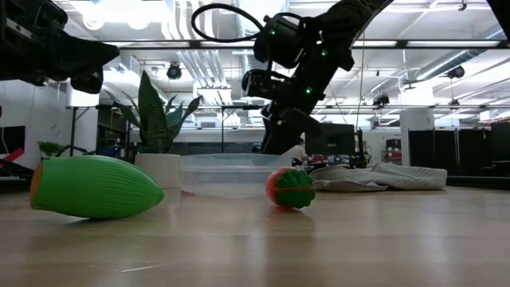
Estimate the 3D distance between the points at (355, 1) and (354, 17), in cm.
3.3
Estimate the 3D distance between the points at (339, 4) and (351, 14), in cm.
3.2
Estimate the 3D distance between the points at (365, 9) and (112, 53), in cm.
37.4
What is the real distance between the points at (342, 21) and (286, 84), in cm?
12.0
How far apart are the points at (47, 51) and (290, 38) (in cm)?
33.2
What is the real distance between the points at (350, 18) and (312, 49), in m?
0.065
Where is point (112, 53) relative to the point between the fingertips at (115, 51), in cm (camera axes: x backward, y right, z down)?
0.5, -0.1, 0.5
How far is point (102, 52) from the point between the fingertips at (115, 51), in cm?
1.7
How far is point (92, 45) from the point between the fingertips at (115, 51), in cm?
2.8
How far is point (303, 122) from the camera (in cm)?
33.0
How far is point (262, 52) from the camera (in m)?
0.421
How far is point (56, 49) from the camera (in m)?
0.345
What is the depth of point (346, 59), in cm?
39.0
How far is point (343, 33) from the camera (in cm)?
39.0
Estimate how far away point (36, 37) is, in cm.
33.1
